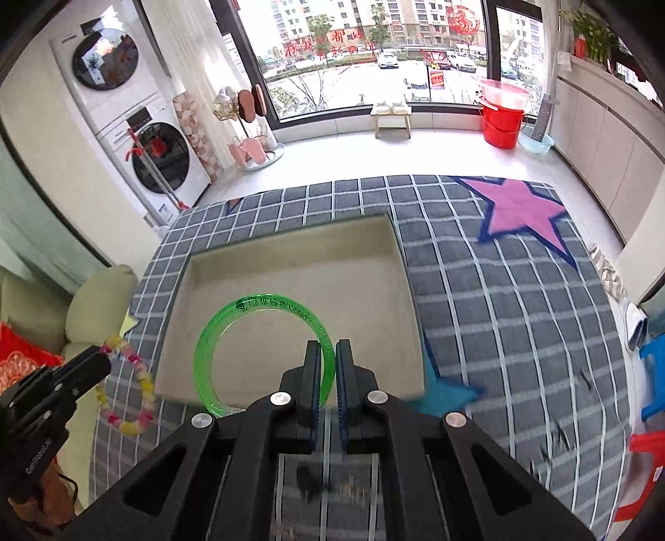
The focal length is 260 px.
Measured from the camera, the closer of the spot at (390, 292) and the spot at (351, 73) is the spot at (390, 292).
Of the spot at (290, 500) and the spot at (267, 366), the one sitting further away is the spot at (267, 366).
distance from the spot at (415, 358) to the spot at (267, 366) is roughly 14.9 centimeters
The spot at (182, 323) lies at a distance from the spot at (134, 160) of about 138.4 centimeters.
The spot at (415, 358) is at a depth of 20.3 centimeters.
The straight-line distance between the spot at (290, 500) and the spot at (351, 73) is 210.9 centimeters.
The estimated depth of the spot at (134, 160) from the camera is 103.2 centimeters.
